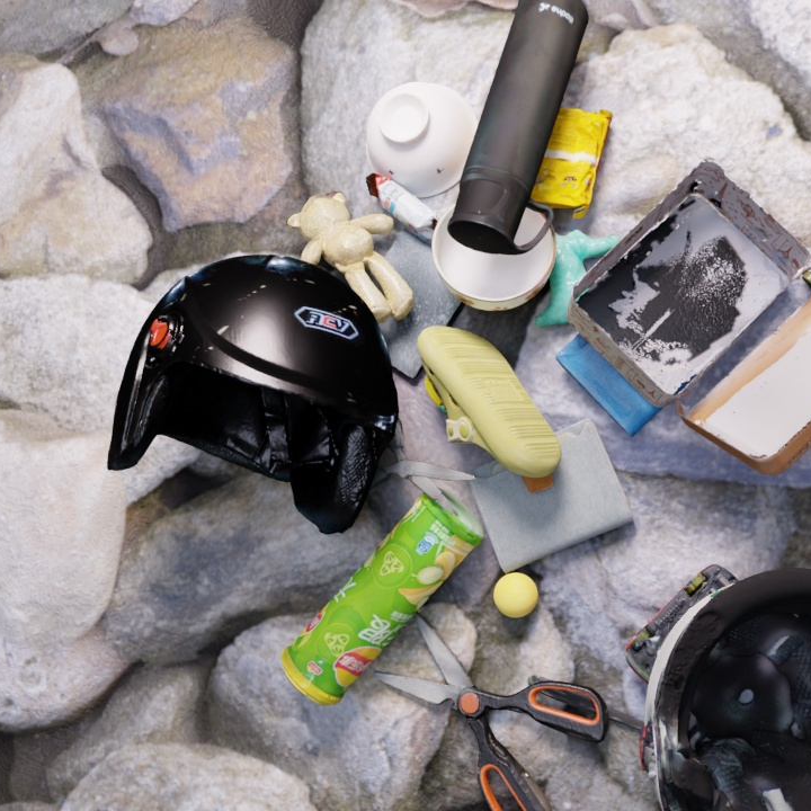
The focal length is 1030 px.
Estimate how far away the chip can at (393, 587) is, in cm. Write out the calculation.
Edges: (454, 515), (298, 690)
Actual size across the line of sight ≈ 21.7 cm
Apparent size = √((454 - 298)² + (690 - 515)²) = 234 px
Depth = focal length × actual size / apparent size = 1030 × 21.7 / 234 = 95.5 cm
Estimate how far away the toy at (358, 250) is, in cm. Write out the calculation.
Edges: (290, 216), (410, 312)
Actual size across the line of sight ≈ 14.8 cm
Apparent size = √((410 - 290)² + (312 - 216)²) = 154 px
Depth = focal length × actual size / apparent size = 1030 × 14.8 / 154 = 99.0 cm
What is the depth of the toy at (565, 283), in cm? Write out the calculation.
Edges: (592, 237), (535, 325)
Actual size across the line of sight ≈ 9.8 cm
Apparent size = √((592 - 535)² + (325 - 237)²) = 105 px
Depth = focal length × actual size / apparent size = 1030 × 9.8 / 105 = 96.1 cm
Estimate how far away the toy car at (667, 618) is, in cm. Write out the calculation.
Edges: (722, 567), (632, 669)
Actual size across the line of sight ≈ 11.9 cm
Apparent size = √((722 - 632)² + (669 - 567)²) = 136 px
Depth = focal length × actual size / apparent size = 1030 × 11.9 / 136 = 90.1 cm
